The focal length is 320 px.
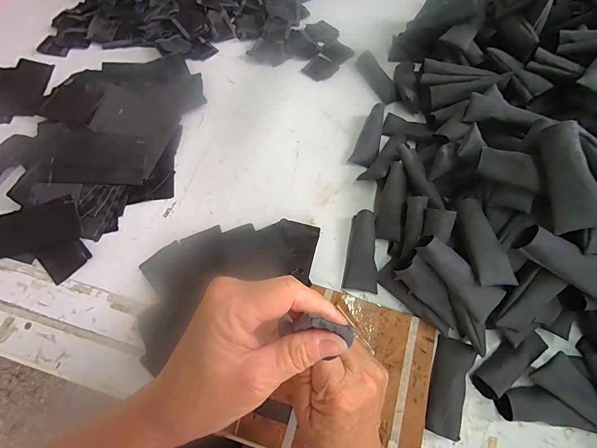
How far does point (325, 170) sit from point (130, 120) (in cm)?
29.4

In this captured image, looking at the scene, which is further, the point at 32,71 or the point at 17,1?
the point at 17,1

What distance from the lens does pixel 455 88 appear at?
1.563 feet

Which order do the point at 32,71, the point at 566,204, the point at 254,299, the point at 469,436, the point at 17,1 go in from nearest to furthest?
the point at 254,299
the point at 566,204
the point at 469,436
the point at 32,71
the point at 17,1

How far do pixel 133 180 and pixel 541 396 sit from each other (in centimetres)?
55.8

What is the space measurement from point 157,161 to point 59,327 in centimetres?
24.0

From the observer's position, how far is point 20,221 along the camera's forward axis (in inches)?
15.87

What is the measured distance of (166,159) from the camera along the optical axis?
1.532 ft

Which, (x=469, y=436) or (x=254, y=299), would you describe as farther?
(x=469, y=436)

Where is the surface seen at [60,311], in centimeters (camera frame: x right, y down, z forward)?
(-28.3, 10.4, 38.2)

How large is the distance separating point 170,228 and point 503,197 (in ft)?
1.358

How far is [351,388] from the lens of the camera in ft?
0.692

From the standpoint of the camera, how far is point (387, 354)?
372mm

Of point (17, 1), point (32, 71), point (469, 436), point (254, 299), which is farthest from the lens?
point (17, 1)

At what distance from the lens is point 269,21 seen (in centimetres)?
59.1

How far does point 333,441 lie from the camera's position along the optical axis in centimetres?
21.5

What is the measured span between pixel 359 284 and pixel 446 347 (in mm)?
122

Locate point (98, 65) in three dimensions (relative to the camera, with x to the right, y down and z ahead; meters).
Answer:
(-0.337, -0.267, 0.540)

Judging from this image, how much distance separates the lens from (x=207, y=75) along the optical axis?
0.549 meters

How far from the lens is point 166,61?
0.539 metres

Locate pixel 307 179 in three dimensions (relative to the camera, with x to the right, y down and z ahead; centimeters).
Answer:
(1.3, -6.7, 48.1)

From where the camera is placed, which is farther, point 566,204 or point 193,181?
point 193,181

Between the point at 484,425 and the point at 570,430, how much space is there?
95 millimetres
